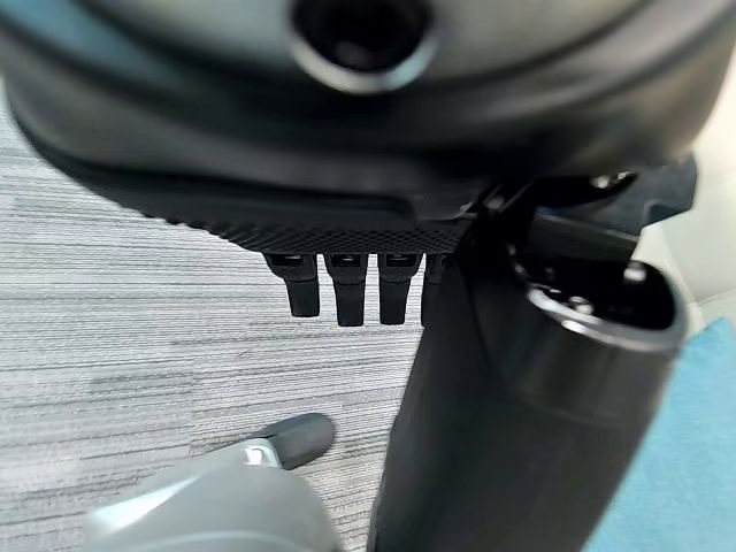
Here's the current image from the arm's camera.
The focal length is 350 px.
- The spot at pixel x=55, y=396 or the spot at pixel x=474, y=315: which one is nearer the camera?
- The spot at pixel x=474, y=315.
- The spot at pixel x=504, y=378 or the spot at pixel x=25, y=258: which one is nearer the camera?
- The spot at pixel x=504, y=378.
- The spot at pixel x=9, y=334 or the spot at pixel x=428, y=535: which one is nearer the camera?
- The spot at pixel x=428, y=535.
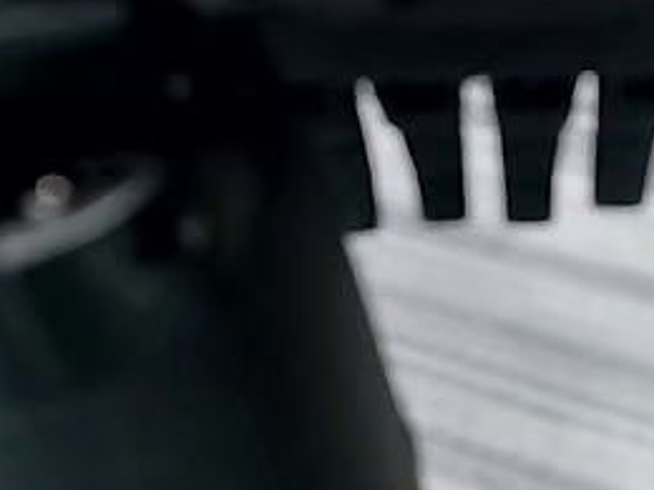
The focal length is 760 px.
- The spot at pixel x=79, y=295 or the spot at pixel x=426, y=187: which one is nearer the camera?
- The spot at pixel x=79, y=295.
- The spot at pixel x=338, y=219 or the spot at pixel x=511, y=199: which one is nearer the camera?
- The spot at pixel x=338, y=219.
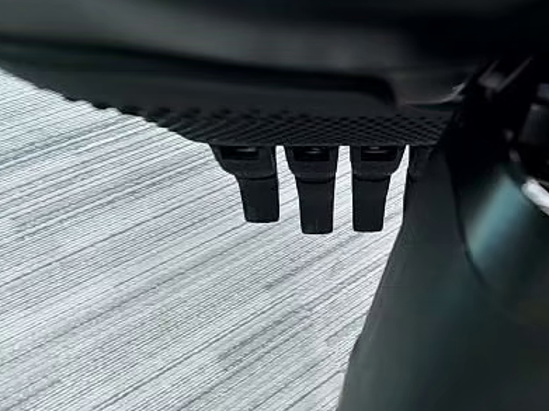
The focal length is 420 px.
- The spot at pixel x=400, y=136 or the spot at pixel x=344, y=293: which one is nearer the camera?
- The spot at pixel x=400, y=136.
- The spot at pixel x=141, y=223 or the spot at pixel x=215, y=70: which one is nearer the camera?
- The spot at pixel x=215, y=70.
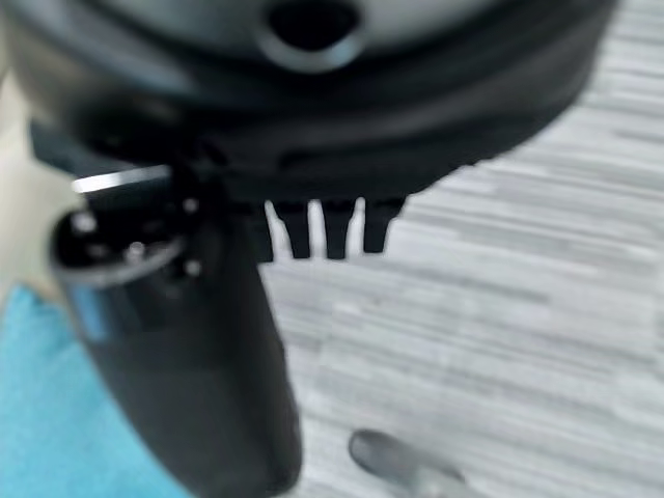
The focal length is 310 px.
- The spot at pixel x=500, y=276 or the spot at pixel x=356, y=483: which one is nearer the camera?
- The spot at pixel x=356, y=483.
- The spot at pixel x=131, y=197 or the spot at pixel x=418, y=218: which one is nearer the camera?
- The spot at pixel x=131, y=197.
